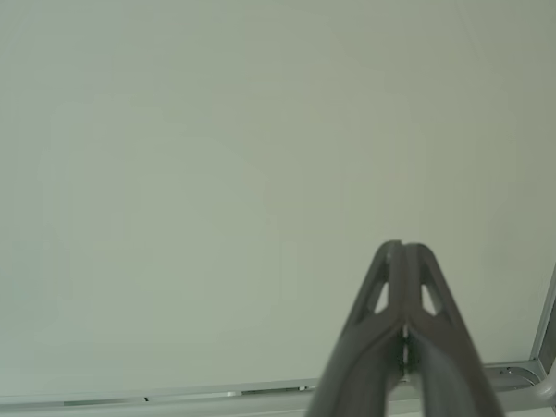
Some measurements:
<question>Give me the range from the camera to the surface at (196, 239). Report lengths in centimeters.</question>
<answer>83.6 cm</answer>
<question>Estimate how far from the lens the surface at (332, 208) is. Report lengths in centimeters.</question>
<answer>79.2 cm</answer>
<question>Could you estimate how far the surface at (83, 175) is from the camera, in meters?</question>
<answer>0.794 m</answer>
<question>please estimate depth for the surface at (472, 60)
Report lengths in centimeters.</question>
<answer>65.4 cm</answer>
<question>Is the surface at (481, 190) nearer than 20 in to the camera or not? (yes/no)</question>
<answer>no</answer>
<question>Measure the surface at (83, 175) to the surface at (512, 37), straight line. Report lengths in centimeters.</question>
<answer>68.7 cm</answer>
